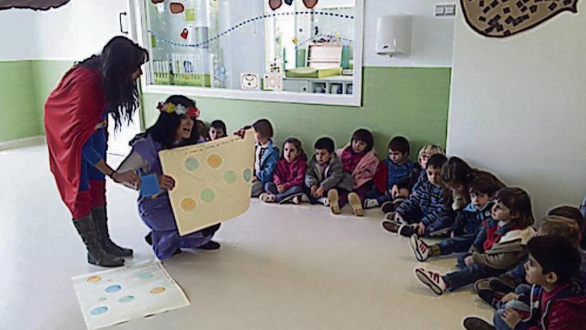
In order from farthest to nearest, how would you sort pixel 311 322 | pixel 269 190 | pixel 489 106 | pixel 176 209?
1. pixel 269 190
2. pixel 489 106
3. pixel 176 209
4. pixel 311 322

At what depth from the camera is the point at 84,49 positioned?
5879 millimetres

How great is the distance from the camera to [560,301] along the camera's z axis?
194 cm

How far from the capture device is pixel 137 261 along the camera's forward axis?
3.06 m

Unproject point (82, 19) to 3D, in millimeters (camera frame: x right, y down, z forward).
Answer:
(-2281, -1579, 5805)

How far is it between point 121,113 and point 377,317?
1.63m

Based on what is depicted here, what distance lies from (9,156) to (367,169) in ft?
13.2

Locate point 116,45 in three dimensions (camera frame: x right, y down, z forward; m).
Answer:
(-0.88, -0.60, 2.66)

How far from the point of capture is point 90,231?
9.53 ft

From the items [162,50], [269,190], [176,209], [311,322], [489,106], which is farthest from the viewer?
[162,50]

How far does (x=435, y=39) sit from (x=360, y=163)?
41.6 inches

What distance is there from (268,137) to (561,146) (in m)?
2.21

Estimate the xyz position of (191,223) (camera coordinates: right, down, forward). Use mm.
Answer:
(-550, 314, 2906)

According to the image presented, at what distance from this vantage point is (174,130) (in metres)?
2.88

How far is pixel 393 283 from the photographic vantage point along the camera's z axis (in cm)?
274

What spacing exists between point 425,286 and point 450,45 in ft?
6.16

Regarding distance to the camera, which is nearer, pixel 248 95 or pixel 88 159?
pixel 88 159

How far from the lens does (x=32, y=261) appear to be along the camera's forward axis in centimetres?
308

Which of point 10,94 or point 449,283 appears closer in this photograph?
point 449,283

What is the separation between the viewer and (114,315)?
96.5 inches

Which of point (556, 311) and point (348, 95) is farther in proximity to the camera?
point (348, 95)

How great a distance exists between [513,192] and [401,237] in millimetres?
911

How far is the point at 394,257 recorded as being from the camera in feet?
10.0
